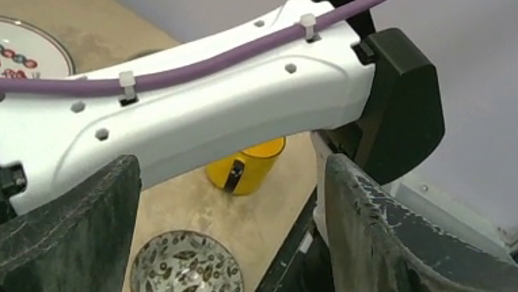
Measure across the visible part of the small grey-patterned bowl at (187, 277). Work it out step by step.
True size ≈ 11.5 cm
Opposite edges: (130, 285), (243, 285)
Apparent size = 243 − 130 = 113 px
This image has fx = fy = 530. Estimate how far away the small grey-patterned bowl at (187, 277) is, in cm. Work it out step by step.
Depth = focal length × true size / apparent size = 530 × 11.5 / 113 = 53.9 cm
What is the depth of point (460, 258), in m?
0.08
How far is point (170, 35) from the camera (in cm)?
94.6
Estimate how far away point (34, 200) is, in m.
0.21
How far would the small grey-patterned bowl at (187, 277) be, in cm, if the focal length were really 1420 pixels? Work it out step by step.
Depth = focal length × true size / apparent size = 1420 × 11.5 / 113 = 144.5 cm
